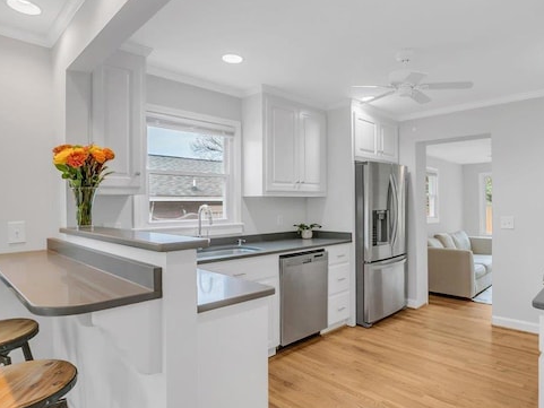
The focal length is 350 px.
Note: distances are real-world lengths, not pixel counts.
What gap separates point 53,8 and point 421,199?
410 cm

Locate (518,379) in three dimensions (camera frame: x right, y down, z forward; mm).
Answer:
(1851, 1315, 2564)

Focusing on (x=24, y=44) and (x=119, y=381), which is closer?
(x=119, y=381)

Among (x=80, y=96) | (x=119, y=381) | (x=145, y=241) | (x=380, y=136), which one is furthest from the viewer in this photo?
(x=380, y=136)

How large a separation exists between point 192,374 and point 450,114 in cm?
407

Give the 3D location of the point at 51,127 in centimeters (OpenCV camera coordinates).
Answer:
(-149, -52, 244)

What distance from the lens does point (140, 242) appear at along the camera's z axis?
1226mm

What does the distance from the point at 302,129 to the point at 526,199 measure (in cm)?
243

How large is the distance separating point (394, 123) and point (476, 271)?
251cm

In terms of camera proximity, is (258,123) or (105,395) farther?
(258,123)

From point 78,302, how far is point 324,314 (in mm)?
2760

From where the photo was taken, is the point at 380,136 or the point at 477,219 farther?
the point at 477,219

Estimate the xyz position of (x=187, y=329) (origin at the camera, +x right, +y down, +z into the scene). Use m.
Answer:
(-0.28, 0.42, 1.19)

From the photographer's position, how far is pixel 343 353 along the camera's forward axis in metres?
3.09

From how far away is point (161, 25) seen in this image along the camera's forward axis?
88.7 inches

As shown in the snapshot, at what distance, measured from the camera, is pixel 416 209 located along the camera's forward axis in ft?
14.6

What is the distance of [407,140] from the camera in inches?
177

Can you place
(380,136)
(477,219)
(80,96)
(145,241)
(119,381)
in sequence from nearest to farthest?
1. (145,241)
2. (119,381)
3. (80,96)
4. (380,136)
5. (477,219)

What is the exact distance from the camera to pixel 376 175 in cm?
384

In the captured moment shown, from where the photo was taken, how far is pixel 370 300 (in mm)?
3754

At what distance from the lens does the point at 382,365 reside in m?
2.82

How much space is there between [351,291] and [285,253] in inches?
43.6

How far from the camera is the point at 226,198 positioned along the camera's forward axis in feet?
11.8
